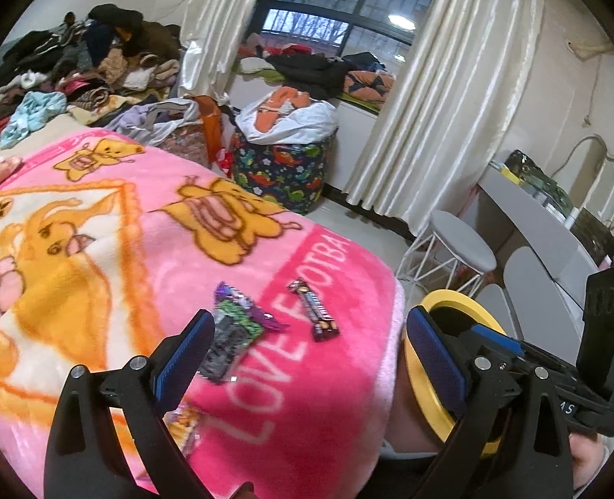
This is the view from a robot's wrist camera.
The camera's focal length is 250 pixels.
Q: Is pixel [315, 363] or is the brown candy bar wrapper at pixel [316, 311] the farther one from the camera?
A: brown candy bar wrapper at pixel [316, 311]
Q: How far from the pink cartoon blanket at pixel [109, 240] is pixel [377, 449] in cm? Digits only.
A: 36.8
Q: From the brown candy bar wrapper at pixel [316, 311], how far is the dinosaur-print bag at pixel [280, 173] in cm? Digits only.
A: 98.8
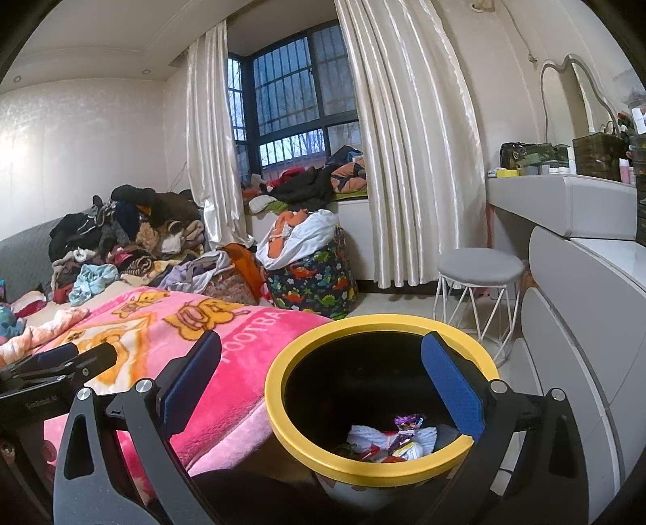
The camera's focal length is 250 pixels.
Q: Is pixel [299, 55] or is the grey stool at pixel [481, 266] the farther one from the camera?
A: pixel [299, 55]
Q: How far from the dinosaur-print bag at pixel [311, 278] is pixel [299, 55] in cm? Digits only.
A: 250.2
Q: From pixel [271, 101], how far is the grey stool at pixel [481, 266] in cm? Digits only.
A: 272.3
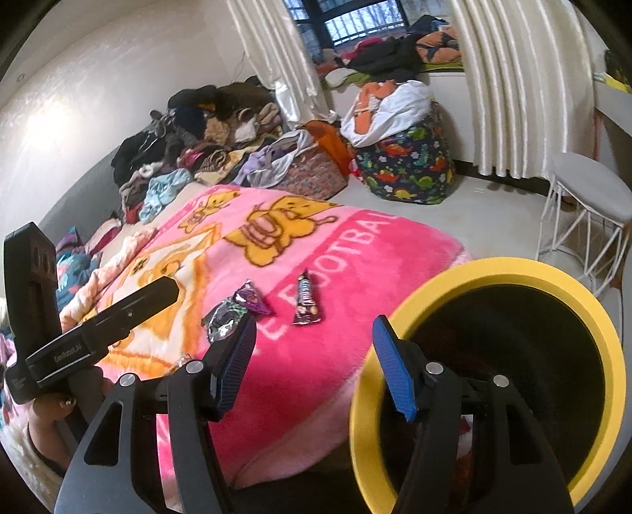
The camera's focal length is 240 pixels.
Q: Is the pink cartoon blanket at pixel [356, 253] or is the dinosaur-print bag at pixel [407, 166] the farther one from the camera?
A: dinosaur-print bag
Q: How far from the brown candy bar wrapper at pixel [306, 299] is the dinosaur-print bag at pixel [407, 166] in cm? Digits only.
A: 98.9
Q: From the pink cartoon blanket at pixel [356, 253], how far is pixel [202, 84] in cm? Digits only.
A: 267.2
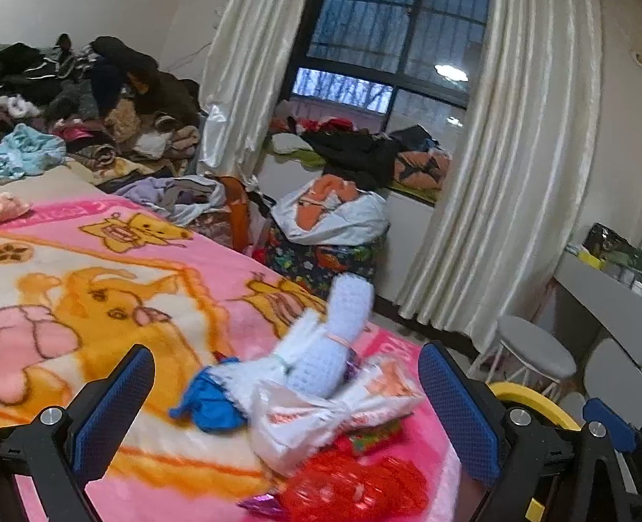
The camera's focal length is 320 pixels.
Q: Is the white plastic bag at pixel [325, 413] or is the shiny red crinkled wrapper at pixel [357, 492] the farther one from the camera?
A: white plastic bag
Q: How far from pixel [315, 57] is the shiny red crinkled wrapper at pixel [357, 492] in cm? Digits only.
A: 286.3
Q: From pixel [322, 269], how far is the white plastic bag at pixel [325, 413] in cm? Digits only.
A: 109.8
